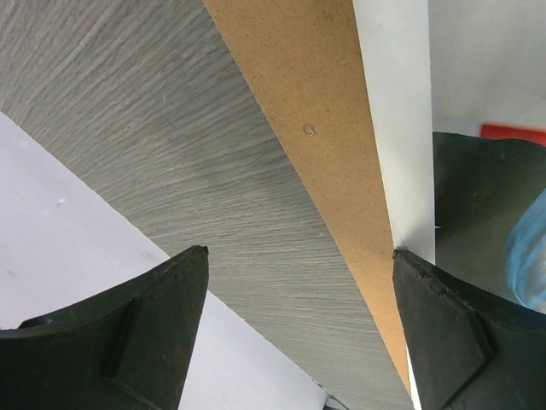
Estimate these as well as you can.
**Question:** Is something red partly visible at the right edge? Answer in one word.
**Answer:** Yes

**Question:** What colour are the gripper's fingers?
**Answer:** Black

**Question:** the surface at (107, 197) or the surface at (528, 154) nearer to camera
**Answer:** surface at (528, 154)

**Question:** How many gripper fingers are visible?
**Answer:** There are two gripper fingers visible.

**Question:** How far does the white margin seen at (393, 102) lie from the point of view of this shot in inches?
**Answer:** 3.8

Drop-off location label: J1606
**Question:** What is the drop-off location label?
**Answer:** J1606

